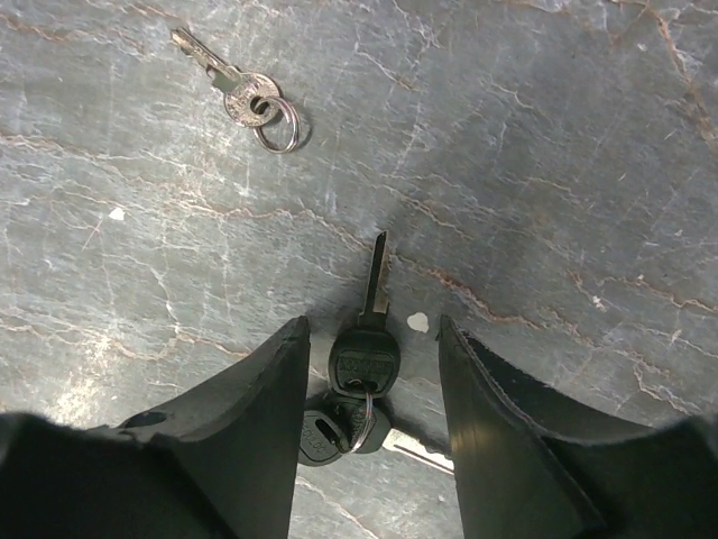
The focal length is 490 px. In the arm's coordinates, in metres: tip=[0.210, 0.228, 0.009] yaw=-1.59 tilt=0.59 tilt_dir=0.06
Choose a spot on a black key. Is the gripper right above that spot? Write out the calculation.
Black key: pixel (366, 359)
Where the gripper would land: (374, 326)
Error right in the picture ≈ -0.003 m
Error up in the picture ≈ -0.010 m
Picture right, in the arm's axes = (cos(yaw), sin(yaw)) = (cos(-1.59), sin(-1.59)) = (-0.019, -1.000)
Picture up, in the arm's axes = (-sin(yaw), cos(yaw)) = (1.000, -0.019)
Move = error right × picture right + error up × picture up = -0.003 × (-0.019, -1.000) + (-0.010) × (1.000, -0.019) = (-0.010, 0.003) m
New position = tip + move = (0.210, 0.228) + (-0.010, 0.003) = (0.200, 0.231) m
Distance to move = √((-0.010)² + 0.003²) = 0.010 m
Lined up (within 0.02 m)? 0.010 < 0.02, so yes
